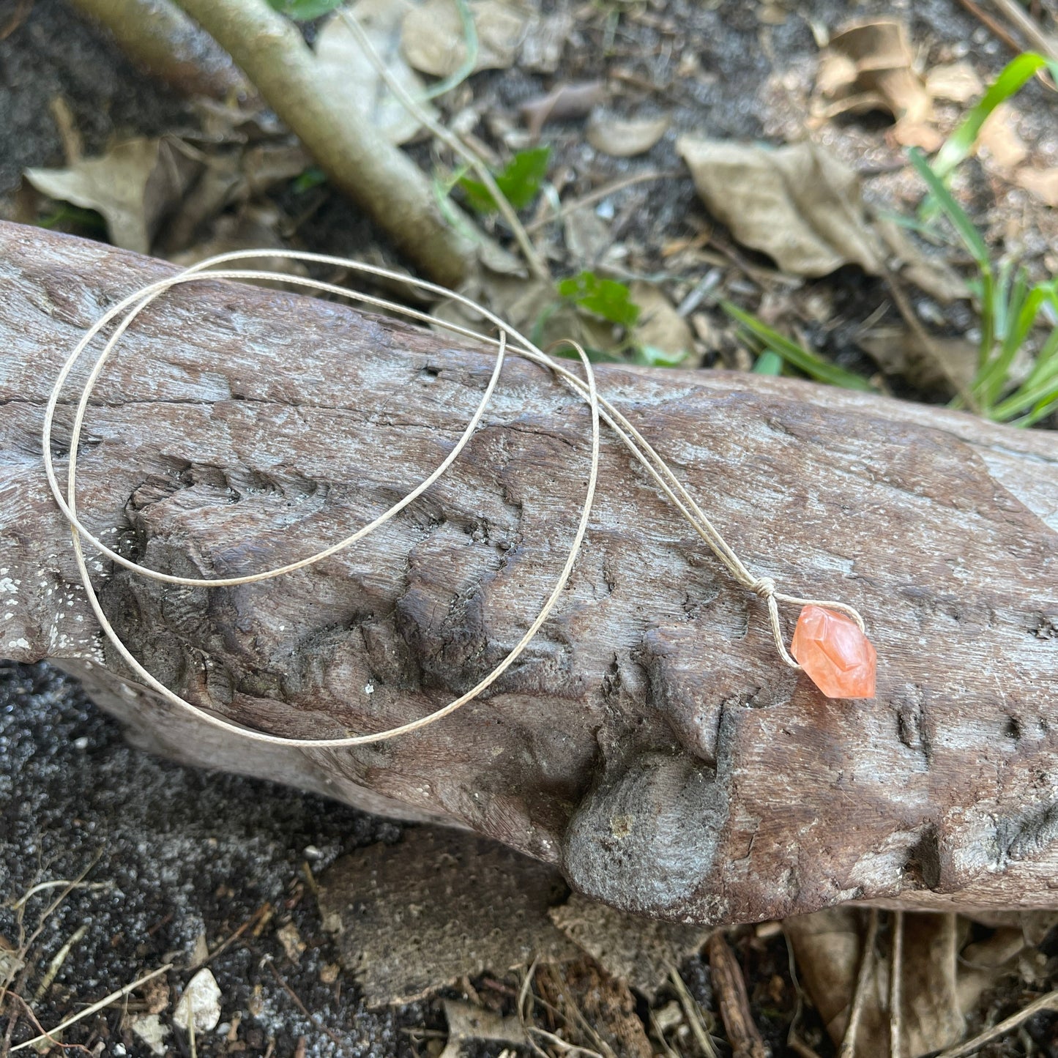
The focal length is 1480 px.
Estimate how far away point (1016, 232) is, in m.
0.40
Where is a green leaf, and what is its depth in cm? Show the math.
Location: (796, 352)
Edges: (720, 307), (870, 392)
Span in pixels = √((870 - 720)² + (392 - 307)²) = 172 px
Physical span ≈ 4.3 cm
Depth = focal length × physical span / span in pixels = 1480 × 4.3 / 172 = 37.0 cm
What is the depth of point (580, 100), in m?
0.40
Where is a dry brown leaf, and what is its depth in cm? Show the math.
Location: (438, 911)
Edges: (323, 919), (565, 894)
Span in pixels = √((565 - 323)² + (919 - 894)²) = 243 px
Physical span ≈ 4.8 cm
Depth = focal length × physical span / span in pixels = 1480 × 4.8 / 243 = 29.2 cm
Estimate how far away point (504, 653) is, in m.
0.26
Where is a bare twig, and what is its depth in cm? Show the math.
Location: (601, 196)
Edges: (526, 226), (675, 169)
Span in pixels = √((675 - 526)² + (226 - 169)²) = 160 px
Physical span ≈ 4.3 cm
Depth = focal length × physical span / span in pixels = 1480 × 4.3 / 160 = 39.8 cm
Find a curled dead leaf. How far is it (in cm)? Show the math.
Location: (786, 202)
Edges: (676, 145), (881, 255)
Span in pixels = √((881 - 676)² + (255 - 145)²) = 233 px
Physical span ≈ 6.1 cm
Depth = focal length × physical span / span in pixels = 1480 × 6.1 / 233 = 38.7 cm
